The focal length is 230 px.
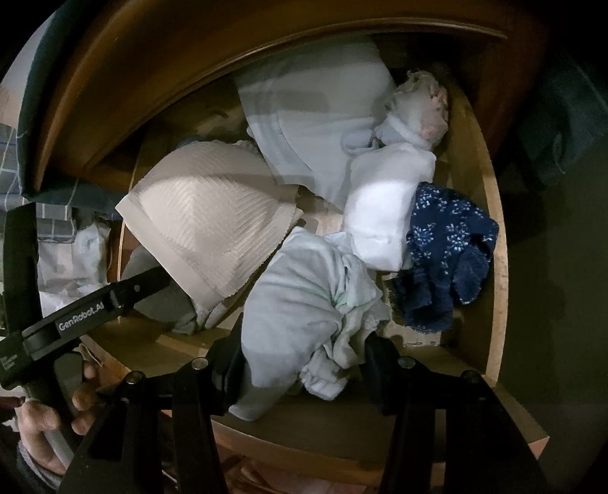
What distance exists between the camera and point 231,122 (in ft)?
0.86

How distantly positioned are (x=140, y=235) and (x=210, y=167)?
7.3cm

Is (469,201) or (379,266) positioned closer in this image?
(469,201)

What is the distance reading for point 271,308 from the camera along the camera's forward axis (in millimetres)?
93

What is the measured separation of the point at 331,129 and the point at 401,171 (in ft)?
0.25

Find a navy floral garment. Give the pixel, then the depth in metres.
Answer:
[448, 243], 0.108 metres

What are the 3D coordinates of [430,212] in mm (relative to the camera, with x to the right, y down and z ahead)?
(72, -26, 117)

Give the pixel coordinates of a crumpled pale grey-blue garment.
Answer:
(304,296)

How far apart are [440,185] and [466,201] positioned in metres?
0.08

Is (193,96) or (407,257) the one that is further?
(193,96)

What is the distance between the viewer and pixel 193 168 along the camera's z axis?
0.14 metres

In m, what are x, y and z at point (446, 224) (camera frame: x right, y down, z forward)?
(0.077, -0.018, 0.109)

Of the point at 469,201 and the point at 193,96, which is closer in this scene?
the point at 469,201

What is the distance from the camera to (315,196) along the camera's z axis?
211 millimetres

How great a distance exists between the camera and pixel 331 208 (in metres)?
0.20

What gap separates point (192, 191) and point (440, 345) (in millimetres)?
221

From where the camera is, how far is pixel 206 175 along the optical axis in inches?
5.76

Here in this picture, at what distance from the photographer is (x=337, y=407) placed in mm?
108

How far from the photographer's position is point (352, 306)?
4.23 inches

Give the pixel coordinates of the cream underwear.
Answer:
[213,224]
